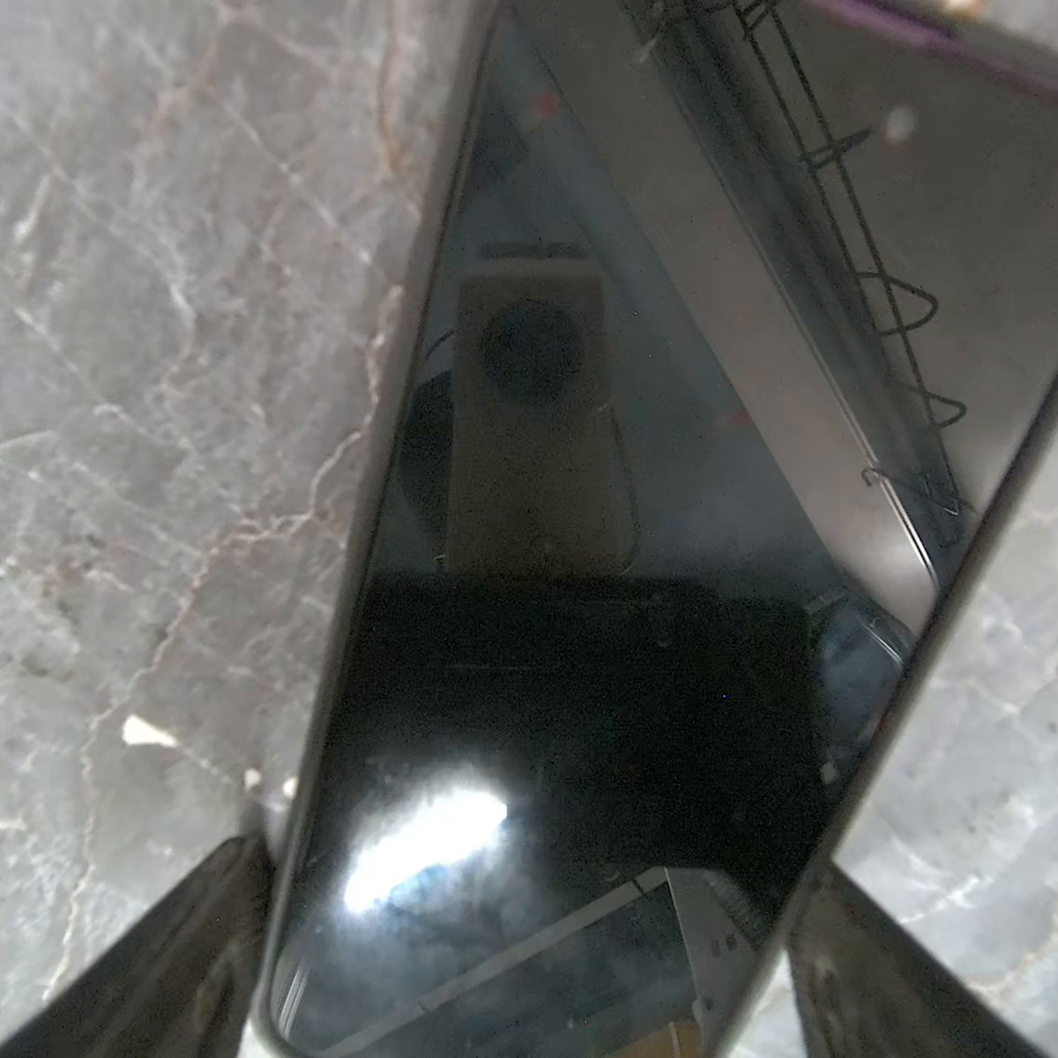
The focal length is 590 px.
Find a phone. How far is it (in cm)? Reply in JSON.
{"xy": [690, 560], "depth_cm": 8.3}
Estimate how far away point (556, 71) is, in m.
0.069
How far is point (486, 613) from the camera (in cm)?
8.6
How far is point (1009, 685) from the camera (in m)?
0.087
